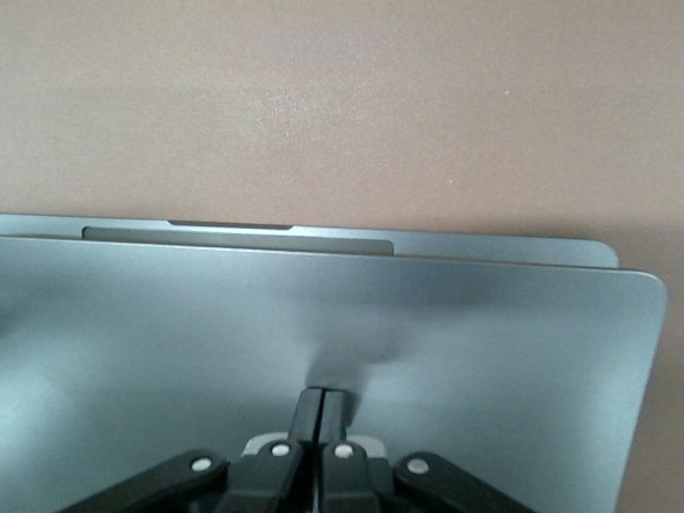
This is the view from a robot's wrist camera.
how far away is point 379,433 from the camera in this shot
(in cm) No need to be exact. 16 cm
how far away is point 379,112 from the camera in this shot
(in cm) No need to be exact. 18 cm
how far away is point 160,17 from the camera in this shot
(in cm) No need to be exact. 19 cm
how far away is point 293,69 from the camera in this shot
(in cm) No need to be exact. 18 cm
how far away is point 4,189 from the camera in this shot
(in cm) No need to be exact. 21 cm
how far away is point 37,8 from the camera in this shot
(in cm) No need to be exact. 20 cm
